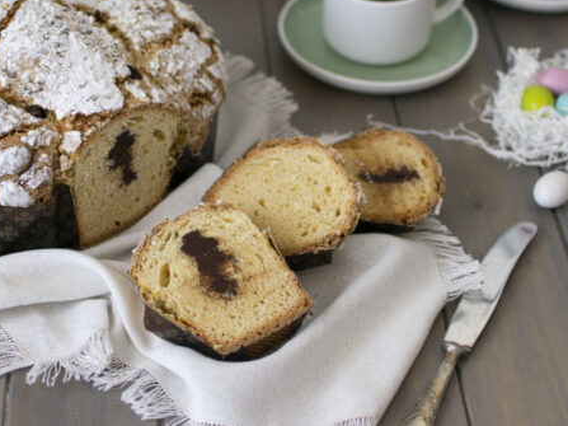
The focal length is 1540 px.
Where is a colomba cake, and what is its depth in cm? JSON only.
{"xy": [38, 107], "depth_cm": 94.2}
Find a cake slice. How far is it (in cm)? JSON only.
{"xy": [217, 285], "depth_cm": 90.4}
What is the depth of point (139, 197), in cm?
97.9
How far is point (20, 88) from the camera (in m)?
0.950
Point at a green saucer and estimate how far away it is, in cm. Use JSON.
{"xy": [374, 76], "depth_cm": 110.2}
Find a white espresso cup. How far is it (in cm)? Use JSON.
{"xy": [384, 17], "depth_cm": 107.4}
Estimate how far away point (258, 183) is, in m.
0.972
